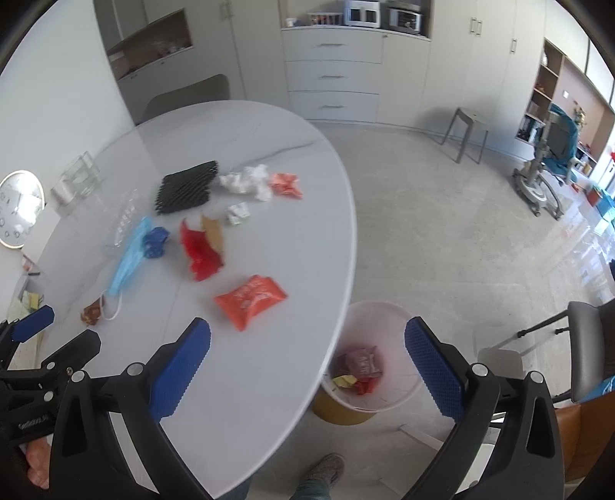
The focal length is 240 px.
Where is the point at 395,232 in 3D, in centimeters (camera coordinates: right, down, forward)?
(49.8, -11.7, 126.8)

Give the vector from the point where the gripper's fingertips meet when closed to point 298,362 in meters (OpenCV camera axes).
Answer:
(-0.011, 0.088, 0.122)

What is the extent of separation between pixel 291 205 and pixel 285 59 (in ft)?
6.171

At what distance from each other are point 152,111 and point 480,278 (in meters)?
1.872

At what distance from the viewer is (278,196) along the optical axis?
15.50 inches

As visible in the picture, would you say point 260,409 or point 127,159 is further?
point 127,159

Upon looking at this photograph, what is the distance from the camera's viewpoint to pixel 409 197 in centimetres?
141.3

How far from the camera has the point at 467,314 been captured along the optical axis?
38.43 inches

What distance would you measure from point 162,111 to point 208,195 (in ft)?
2.539

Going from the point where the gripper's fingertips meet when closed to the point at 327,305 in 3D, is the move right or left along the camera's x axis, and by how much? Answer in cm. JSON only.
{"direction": "right", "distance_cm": 2.5}

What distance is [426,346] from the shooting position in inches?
3.24

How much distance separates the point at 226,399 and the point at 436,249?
128.5cm

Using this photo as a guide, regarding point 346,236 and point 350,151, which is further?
point 350,151

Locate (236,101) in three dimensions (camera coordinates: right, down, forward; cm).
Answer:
(-24.7, -53.9, 68.9)

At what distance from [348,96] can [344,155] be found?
63.7cm

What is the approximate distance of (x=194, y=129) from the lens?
1.961 feet

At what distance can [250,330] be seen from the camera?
0.275 m

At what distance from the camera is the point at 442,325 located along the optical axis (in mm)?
964

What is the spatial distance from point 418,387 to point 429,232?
3.528 feet

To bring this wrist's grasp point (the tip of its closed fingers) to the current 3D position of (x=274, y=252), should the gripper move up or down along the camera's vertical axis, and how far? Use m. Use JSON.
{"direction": "up", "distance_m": 0.038}

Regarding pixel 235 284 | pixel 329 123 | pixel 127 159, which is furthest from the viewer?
pixel 329 123

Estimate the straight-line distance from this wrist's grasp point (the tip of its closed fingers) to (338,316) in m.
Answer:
0.159

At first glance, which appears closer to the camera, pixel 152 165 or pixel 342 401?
pixel 342 401

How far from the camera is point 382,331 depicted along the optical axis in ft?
1.929

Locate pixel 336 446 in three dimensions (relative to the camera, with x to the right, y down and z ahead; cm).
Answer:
(11.9, 77.8, 72.0)

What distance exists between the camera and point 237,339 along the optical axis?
0.269 meters

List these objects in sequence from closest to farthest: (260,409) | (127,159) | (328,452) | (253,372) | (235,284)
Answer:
(260,409), (253,372), (235,284), (127,159), (328,452)
